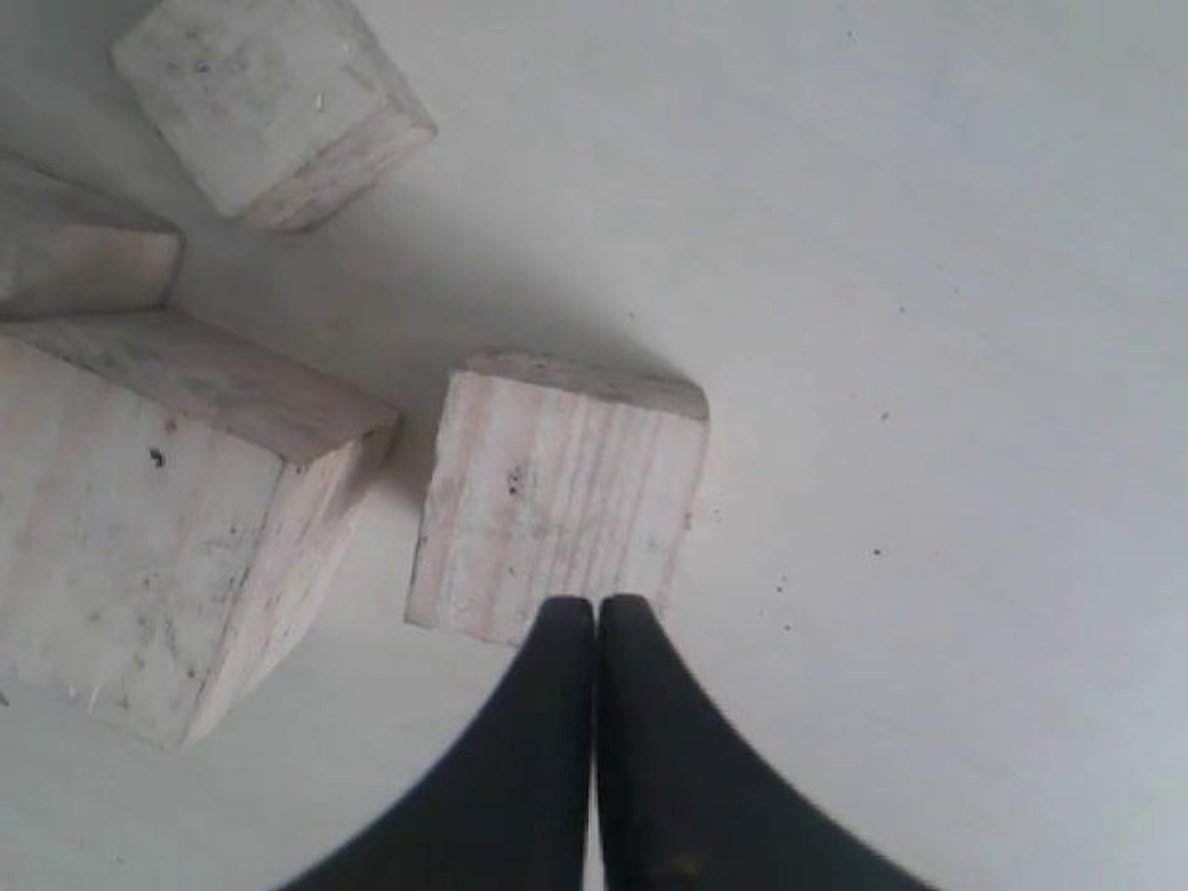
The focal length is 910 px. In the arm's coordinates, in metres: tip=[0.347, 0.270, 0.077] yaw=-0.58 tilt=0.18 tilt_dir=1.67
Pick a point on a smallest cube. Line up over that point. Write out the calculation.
Smallest cube: pixel (279, 101)
Where the gripper would land: (615, 523)
Error right in the picture ~ -0.065 m
Error up in the picture ~ 0.074 m
Picture right, in the arm's axes = (cos(yaw), sin(yaw)) = (cos(-0.58), sin(-0.58)) = (0.836, -0.548)
Picture up, in the arm's axes = (-sin(yaw), cos(yaw)) = (0.548, 0.836)
Move = error right * picture right + error up * picture up = -0.065 * (0.836, -0.548) + 0.074 * (0.548, 0.836) = (-0.014, 0.097) m
Target = tip + move = (0.347, 0.270) + (-0.014, 0.097) = (0.333, 0.367) m
Distance to move = sqrt((-0.014)**2 + 0.097**2) = 0.098 m
Lined up to begin with (within 0.02 m)? 0.098 >= 0.02, so no
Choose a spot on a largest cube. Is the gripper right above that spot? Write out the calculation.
Largest cube: pixel (182, 468)
Where the gripper would land: (615, 523)
Error right in the picture ~ -0.076 m
Error up in the picture ~ 0.010 m
Picture right, in the arm's axes = (cos(yaw), sin(yaw)) = (cos(-0.58), sin(-0.58)) = (0.836, -0.548)
Picture up, in the arm's axes = (-sin(yaw), cos(yaw)) = (0.548, 0.836)
Move = error right * picture right + error up * picture up = -0.076 * (0.836, -0.548) + 0.010 * (0.548, 0.836) = (-0.058, 0.050) m
Target = tip + move = (0.347, 0.270) + (-0.058, 0.050) = (0.289, 0.320) m
Distance to move = sqrt((-0.058)**2 + 0.050**2) = 0.077 m
Lined up (within 0.02 m)? 0.077 >= 0.02, so no
